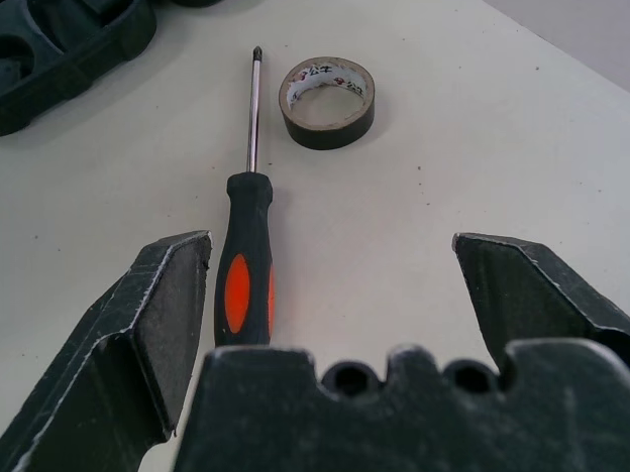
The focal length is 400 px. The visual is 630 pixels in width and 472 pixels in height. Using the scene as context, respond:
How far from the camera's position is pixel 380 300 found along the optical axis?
7.18 inches

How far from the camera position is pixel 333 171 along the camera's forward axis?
0.692ft

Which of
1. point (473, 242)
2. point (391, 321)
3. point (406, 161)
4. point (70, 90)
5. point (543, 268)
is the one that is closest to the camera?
point (543, 268)

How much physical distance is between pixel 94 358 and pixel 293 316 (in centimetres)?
13.2

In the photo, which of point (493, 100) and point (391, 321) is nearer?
point (391, 321)

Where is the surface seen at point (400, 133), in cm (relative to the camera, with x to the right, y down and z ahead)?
(4.6, -5.5, 21.6)

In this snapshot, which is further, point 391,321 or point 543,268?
point 391,321

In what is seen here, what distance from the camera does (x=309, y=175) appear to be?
21.1cm

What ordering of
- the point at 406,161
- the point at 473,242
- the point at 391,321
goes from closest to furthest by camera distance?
the point at 473,242
the point at 391,321
the point at 406,161

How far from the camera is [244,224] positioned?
0.615ft

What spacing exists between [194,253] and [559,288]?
2.87 inches

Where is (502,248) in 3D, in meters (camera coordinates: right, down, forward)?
(0.038, 0.003, 0.081)

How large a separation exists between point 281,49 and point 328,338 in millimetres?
179

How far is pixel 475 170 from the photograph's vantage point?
0.668 feet

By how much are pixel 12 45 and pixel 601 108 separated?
0.344 meters

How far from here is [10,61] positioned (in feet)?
0.781

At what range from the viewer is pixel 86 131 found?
0.238 m

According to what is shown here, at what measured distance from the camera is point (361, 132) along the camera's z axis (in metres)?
0.214

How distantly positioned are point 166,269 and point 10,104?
0.235 m

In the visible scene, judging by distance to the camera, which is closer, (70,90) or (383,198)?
(383,198)

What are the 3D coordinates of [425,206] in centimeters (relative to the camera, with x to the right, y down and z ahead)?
(5.5, -1.5, 19.9)

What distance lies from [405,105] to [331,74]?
0.045 metres

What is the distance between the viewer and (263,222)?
0.627 ft
